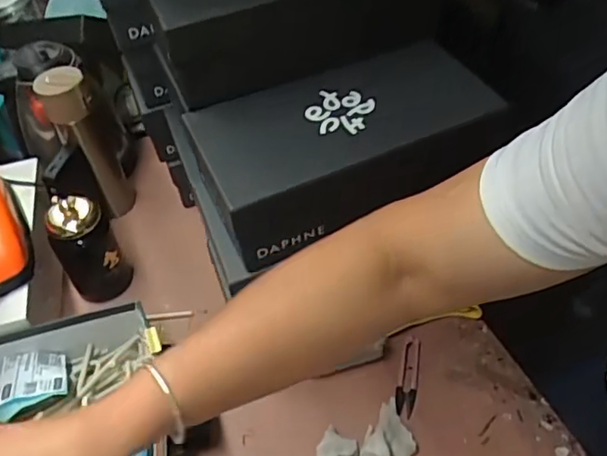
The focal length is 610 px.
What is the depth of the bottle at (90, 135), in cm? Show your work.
Edges: (50, 68), (124, 215)
Real size ~ 24.1 cm
Size in pixels = sqrt((124 - 50)**2 + (215 - 68)**2) = 165 px
Depth = focal length * real size / size in pixels = 610 * 24.1 / 165 = 89.1 cm
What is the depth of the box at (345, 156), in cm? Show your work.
Edges: (221, 214), (488, 85)
Real size ~ 31.6 cm
Size in pixels = sqrt((488 - 221)**2 + (214 - 85)**2) = 297 px
Depth = focal length * real size / size in pixels = 610 * 31.6 / 297 = 64.9 cm
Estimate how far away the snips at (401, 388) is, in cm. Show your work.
Edges: (418, 339), (406, 419)
Real size ~ 9.6 cm
Size in pixels = sqrt((418 - 406)**2 + (419 - 339)**2) = 81 px
Depth = focal length * real size / size in pixels = 610 * 9.6 / 81 = 72.3 cm
